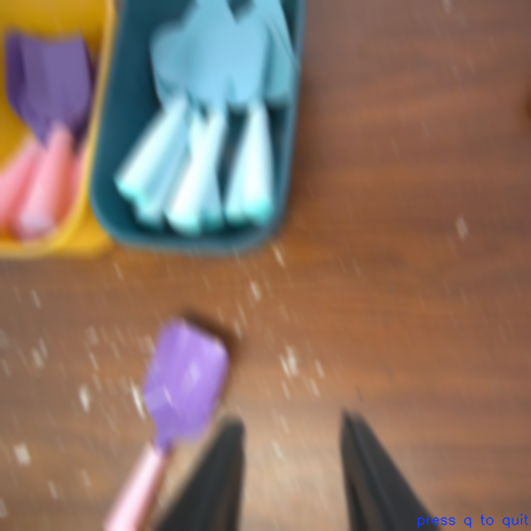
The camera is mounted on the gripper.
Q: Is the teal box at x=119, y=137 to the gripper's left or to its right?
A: Left, no doubt.
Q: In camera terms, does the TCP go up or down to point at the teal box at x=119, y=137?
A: The gripper should go up.
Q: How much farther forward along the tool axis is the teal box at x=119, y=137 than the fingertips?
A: Approx. 8 in.
